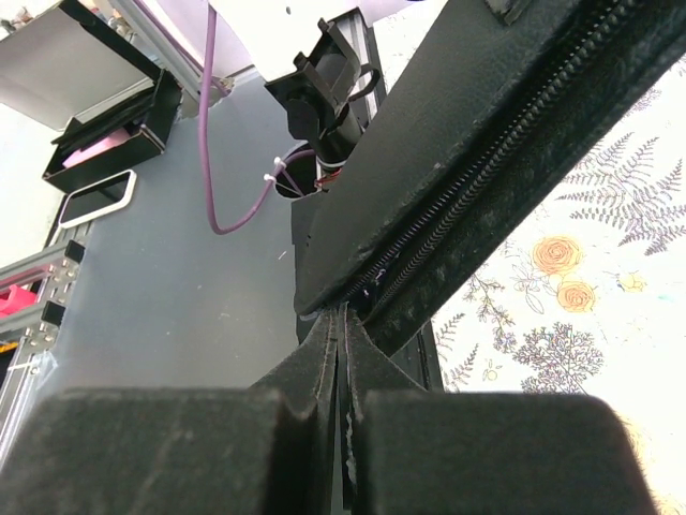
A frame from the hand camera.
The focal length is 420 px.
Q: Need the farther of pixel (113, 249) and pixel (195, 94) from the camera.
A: Pixel (195, 94) lies farther out.
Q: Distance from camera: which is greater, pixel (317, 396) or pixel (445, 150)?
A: Pixel (445, 150), it's more distant.
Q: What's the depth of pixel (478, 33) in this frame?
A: I'd say 10.7 cm.
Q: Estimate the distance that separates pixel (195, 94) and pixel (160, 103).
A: That's roughly 6.1 cm.
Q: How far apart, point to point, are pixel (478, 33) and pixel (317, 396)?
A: roughly 9.7 cm
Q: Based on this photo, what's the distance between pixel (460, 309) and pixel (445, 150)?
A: Roughly 27.7 cm in a straight line.
